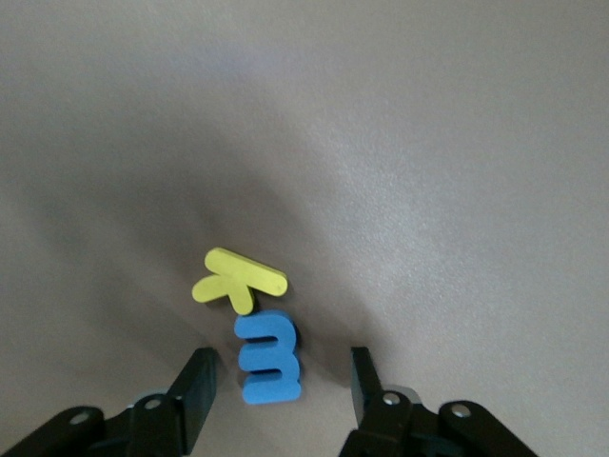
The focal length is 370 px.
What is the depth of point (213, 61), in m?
0.141
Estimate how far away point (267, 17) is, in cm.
14.1
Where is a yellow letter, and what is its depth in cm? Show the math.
Position in the image: (239, 278)
Edge pixels: (232, 306), (251, 260)
Size in pixels = √((251 − 232)² + (306 − 260)²) = 50 px
Actual size ≈ 2.0 cm
Distance = focal length × actual size ÷ size in pixels = 370 × 2.0 ÷ 50 = 14.8 cm
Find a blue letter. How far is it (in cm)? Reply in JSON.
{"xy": [270, 358], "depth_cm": 14.4}
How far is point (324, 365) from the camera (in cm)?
15.3
